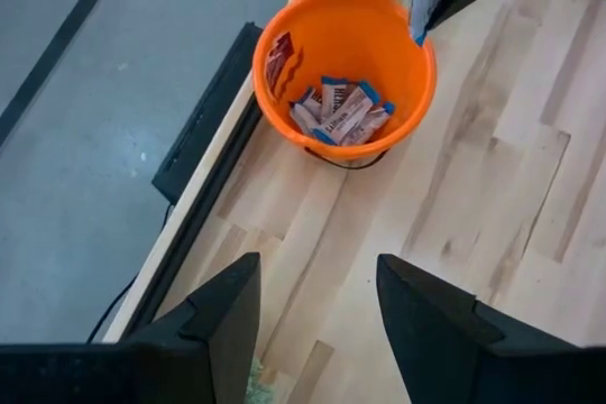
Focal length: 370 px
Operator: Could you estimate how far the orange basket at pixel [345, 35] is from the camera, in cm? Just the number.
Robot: 39.1
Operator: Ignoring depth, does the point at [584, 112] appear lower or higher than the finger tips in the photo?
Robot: Higher
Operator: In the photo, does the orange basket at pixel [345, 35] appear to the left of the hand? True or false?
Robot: False
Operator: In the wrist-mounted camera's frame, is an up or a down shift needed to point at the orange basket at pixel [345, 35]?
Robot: up
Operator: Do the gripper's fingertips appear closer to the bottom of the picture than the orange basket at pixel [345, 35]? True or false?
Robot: True
